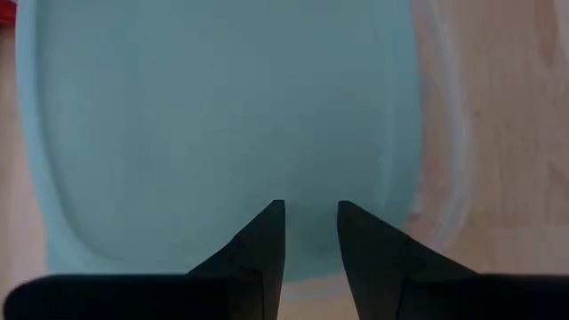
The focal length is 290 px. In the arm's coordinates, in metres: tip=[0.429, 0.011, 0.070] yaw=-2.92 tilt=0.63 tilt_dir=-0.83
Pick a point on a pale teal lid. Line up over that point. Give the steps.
Pale teal lid: at (212, 107)
Spot straight below the gripper: (332, 213)
Error right in the picture ≈ -0.062 m
Error up in the picture ≈ 0.058 m
Picture right, in the arm's axes = (cos(yaw), sin(yaw)) = (cos(-2.92), sin(-2.92)) = (-0.976, -0.220)
Picture up, in the arm's axes = (-sin(yaw), cos(yaw)) = (0.220, -0.976)
Move = error right × picture right + error up × picture up = -0.062 × (-0.976, -0.220) + 0.058 × (0.220, -0.976) = (0.073, -0.043) m
New position = tip + move = (0.429, 0.011) + (0.073, -0.043) = (0.502, -0.032) m
Distance to move = √(0.073² + (-0.043)²) = 0.085 m
Already lined up (within 0.02 m)? 0.085 ≥ 0.02, so no
